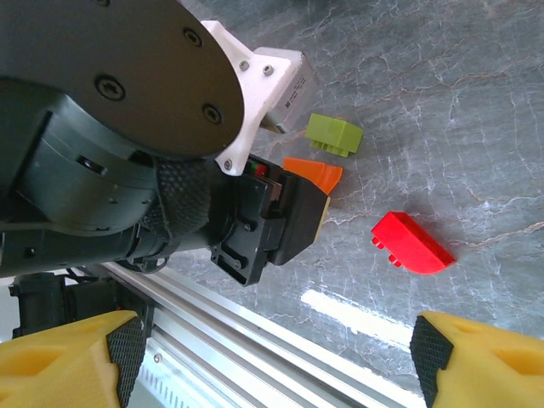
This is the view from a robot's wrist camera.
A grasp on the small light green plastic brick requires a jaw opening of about 0.026 metres.
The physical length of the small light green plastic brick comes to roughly 0.042 metres.
